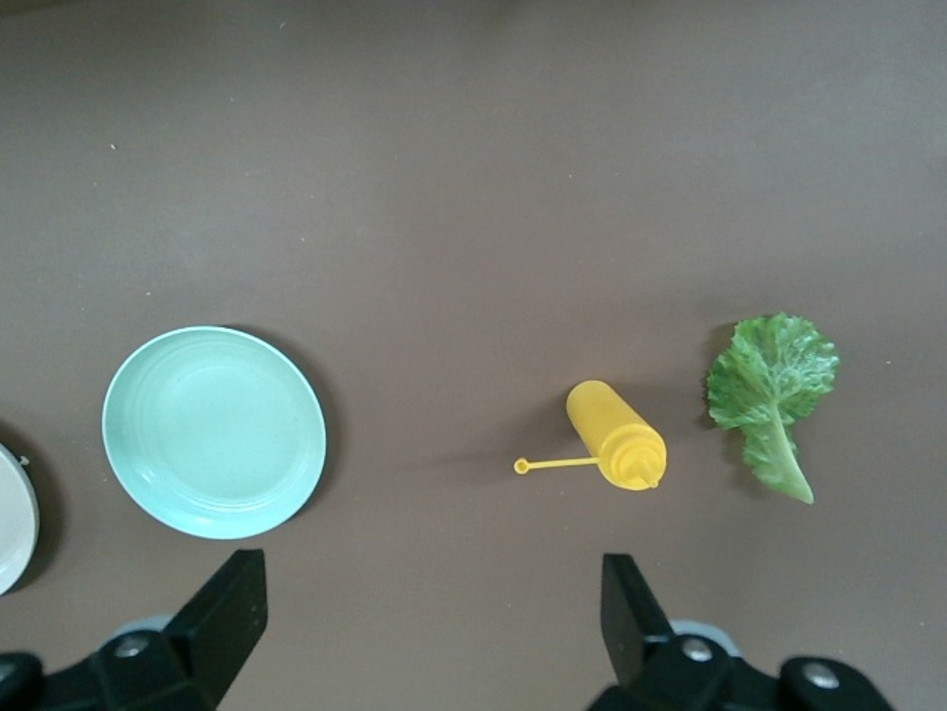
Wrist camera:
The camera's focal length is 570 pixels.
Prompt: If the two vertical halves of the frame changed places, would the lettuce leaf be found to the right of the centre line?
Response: no

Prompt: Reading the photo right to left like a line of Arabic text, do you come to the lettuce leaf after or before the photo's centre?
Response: before

